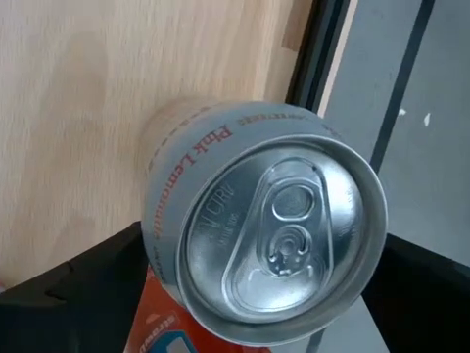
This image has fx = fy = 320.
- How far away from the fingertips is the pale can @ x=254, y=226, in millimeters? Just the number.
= 34
